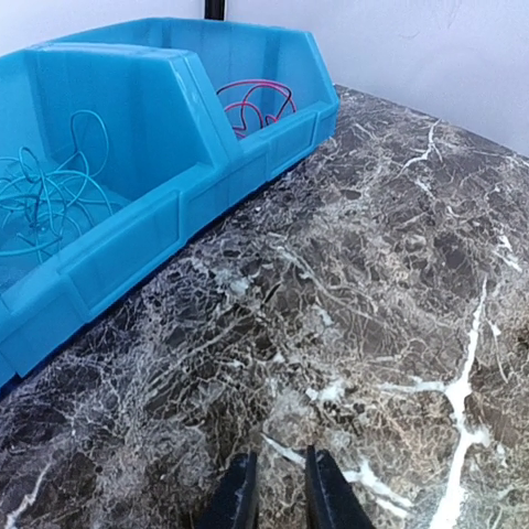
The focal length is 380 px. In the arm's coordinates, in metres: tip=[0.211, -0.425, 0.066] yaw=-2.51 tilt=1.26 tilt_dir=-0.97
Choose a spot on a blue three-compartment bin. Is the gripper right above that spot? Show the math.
Blue three-compartment bin: at (88, 149)
Spot straight below the gripper: (270, 506)
Error right in the picture ~ -0.143 m
Error up in the picture ~ 0.221 m
Picture right, in the arm's axes = (cos(yaw), sin(yaw)) = (cos(-2.51), sin(-2.51)) = (-0.807, -0.590)
Picture up, in the arm's axes = (-sin(yaw), cos(yaw)) = (0.590, -0.807)
Move = error right * picture right + error up * picture up = -0.143 * (-0.807, -0.590) + 0.221 * (0.590, -0.807) = (0.246, -0.094) m
New position = tip + move = (0.211, -0.425) + (0.246, -0.094) = (0.457, -0.519) m
Distance to move = sqrt(0.246**2 + (-0.094)**2) = 0.263 m
Lined up (within 0.02 m)? 0.263 >= 0.02, so no
